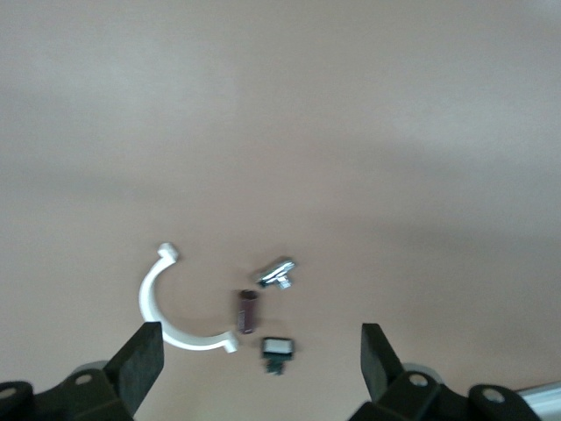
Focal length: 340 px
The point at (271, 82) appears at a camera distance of 17.5 inches.
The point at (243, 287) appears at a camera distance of 20.7 inches.
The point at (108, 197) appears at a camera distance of 19.1 inches.
